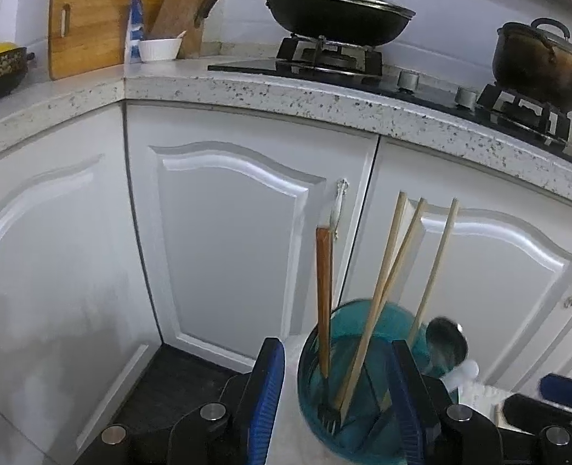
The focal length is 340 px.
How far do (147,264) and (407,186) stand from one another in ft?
1.899

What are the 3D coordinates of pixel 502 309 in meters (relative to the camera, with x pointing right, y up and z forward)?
(0.374, -0.128, 0.491)

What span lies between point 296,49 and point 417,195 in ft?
1.558

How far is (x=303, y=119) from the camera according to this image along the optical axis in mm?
454

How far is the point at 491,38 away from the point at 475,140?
0.651 meters

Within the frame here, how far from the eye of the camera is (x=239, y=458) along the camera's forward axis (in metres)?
0.064

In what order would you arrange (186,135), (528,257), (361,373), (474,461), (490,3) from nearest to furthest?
(474,461)
(361,373)
(528,257)
(186,135)
(490,3)

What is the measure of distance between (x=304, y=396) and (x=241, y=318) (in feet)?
1.749

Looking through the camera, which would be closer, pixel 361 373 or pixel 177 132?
pixel 361 373

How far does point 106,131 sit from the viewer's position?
51.8 cm

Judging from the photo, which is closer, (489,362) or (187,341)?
(489,362)

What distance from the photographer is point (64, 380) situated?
0.508 meters

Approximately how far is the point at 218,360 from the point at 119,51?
2.827 ft

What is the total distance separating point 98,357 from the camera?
0.617m

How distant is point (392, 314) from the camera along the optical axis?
248 millimetres

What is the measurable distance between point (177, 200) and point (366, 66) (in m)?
0.471

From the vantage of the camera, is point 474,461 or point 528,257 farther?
point 528,257

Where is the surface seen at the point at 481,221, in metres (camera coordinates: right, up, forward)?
(0.286, 0.022, 0.439)

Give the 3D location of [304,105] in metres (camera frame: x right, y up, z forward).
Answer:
(0.021, 0.168, 0.425)

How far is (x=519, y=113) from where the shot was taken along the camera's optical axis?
56.2cm

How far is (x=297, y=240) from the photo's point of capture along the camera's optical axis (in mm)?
562

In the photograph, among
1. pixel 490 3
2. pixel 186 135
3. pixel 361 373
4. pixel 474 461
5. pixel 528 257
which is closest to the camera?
pixel 474 461

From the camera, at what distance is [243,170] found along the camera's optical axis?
530mm
